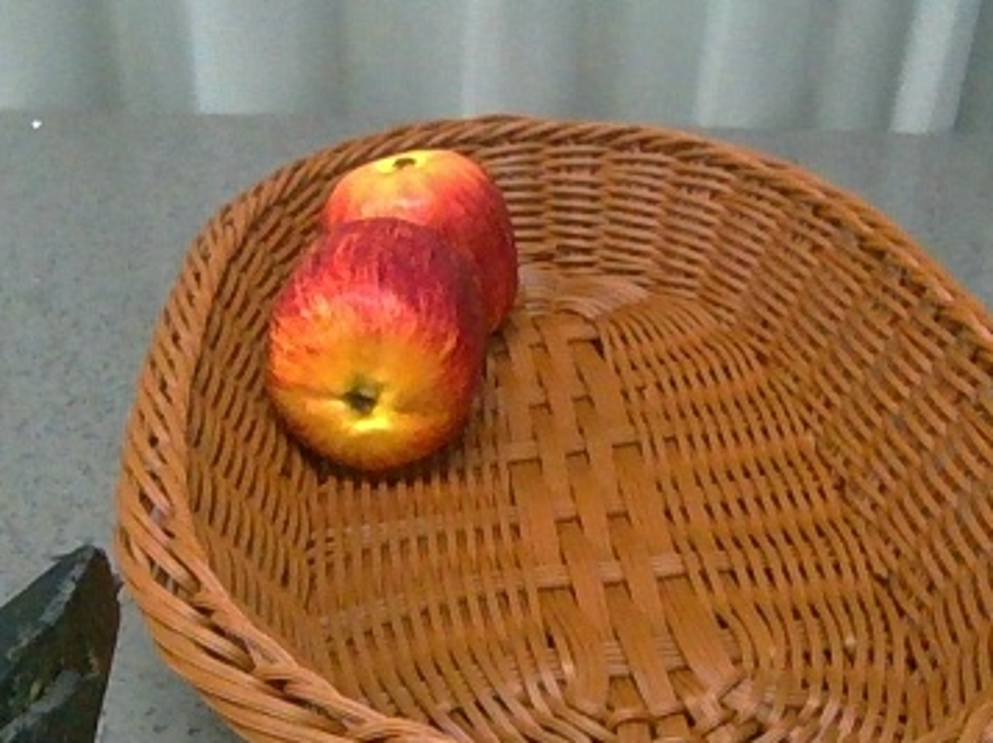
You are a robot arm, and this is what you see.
(1) left or right for the apple at <374, 326>
Solution: left
(2) how far do the fingers have to go forward to get to the apple at <374, 326>
Answer in millimetres. Leave out the unit.
Solution: 190
